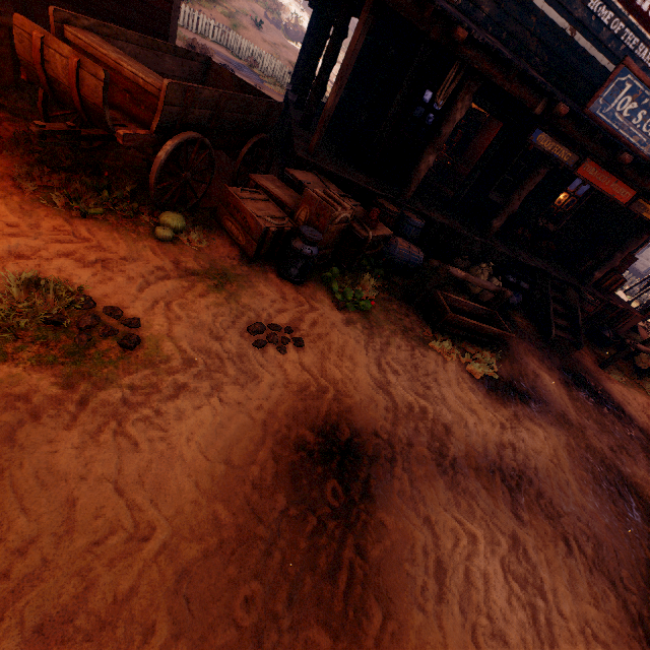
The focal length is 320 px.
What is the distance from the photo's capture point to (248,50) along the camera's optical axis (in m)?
19.8

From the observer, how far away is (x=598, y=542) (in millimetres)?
3764

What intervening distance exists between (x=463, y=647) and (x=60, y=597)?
8.76ft

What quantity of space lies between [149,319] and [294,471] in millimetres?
2017

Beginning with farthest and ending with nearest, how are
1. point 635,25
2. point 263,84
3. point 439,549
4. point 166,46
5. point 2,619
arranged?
point 263,84 → point 635,25 → point 166,46 → point 439,549 → point 2,619

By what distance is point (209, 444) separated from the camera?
2.62m

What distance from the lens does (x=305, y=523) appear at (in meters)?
2.51

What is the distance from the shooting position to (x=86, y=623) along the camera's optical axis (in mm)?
1689

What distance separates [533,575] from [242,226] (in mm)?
5170

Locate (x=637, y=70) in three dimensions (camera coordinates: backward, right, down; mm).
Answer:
(-5723, 5499, -4480)

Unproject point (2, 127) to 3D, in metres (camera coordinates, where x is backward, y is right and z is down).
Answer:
(-4.43, -4.40, -2.69)

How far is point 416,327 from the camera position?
5488 millimetres

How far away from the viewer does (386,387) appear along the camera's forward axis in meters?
4.08

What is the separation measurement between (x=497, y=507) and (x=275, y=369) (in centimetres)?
278

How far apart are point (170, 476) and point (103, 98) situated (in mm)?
3676

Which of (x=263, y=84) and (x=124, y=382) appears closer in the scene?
(x=124, y=382)

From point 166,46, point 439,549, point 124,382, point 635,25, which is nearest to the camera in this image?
point 124,382

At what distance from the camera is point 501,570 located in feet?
9.64

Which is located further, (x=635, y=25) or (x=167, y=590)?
(x=635, y=25)

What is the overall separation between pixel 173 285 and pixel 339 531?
118 inches

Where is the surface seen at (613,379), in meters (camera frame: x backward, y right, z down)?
(-7.94, 7.06, 1.33)

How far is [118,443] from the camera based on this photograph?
2348mm

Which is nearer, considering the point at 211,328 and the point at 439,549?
the point at 439,549
